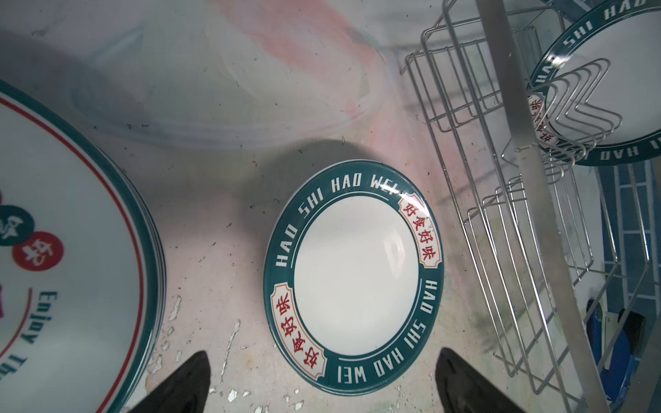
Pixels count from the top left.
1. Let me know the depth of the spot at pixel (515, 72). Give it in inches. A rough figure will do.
around 6 in
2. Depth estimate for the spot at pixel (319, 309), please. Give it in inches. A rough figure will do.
around 8 in
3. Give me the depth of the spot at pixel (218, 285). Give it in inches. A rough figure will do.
around 7 in
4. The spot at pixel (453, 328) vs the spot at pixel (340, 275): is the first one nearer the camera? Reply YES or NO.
NO
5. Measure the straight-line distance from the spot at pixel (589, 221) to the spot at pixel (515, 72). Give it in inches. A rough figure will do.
around 19 in
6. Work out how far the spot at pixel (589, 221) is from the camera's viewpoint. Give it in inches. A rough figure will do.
around 18 in
